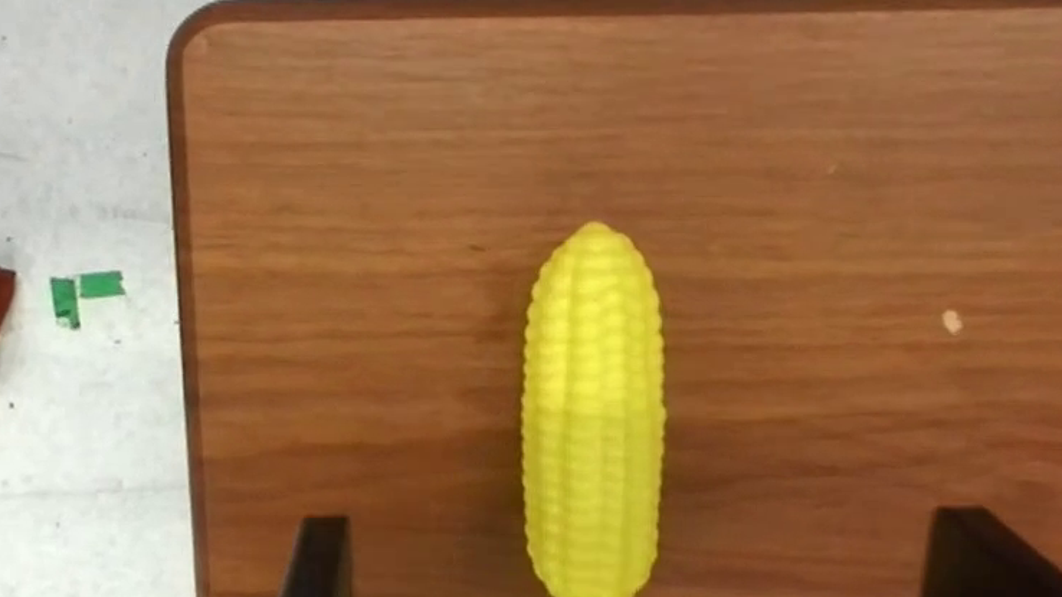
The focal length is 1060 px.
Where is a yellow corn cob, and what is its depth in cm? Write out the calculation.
Position in the image: (596, 422)
Edge pixels: (521, 419), (666, 419)
Span in pixels = 666 - 521 = 145 px
True span ≈ 3.2 cm
Distance = focal length × true span / span in pixels = 1060 × 3.2 / 145 = 23.4 cm
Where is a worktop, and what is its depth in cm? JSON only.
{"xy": [828, 209], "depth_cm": 25.9}
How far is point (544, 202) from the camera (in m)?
0.26
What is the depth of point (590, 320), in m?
0.23
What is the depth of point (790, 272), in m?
0.26
